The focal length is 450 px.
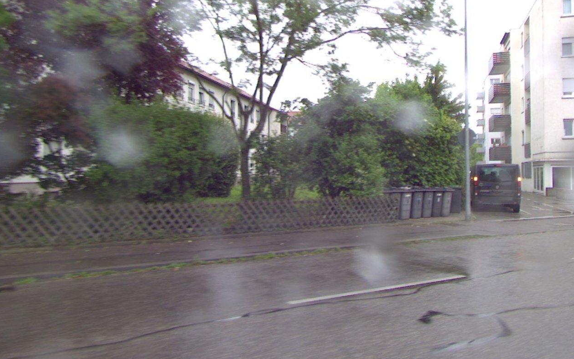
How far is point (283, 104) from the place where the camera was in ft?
51.0

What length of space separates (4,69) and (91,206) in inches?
118

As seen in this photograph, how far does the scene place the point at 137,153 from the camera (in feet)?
32.3

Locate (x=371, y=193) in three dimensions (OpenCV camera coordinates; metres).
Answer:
(2.51, 0.39, 13.23)

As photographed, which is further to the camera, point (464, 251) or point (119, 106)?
point (119, 106)

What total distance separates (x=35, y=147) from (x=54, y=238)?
1.92 metres

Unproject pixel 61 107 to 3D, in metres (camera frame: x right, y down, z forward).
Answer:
(-5.00, -1.54, 10.11)

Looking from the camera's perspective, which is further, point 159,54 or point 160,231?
point 159,54

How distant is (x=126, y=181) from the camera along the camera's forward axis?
394 inches

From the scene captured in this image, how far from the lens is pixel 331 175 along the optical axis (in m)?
13.1

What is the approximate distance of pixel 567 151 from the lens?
102ft

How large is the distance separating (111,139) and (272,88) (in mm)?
4404

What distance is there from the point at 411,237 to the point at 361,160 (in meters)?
3.02

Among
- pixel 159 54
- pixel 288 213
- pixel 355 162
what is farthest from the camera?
pixel 159 54

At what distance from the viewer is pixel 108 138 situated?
9841 mm

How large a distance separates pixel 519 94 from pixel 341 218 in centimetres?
3402

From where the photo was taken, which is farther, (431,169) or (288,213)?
(431,169)

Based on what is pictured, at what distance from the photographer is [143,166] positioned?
32.7 ft

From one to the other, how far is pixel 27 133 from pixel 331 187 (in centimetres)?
833

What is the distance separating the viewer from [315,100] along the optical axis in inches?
609

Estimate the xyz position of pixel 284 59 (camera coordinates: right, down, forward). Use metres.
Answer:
(-0.06, -2.80, 10.85)

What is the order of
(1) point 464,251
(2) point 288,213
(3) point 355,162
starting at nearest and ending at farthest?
(1) point 464,251 → (2) point 288,213 → (3) point 355,162

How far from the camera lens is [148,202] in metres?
10.1
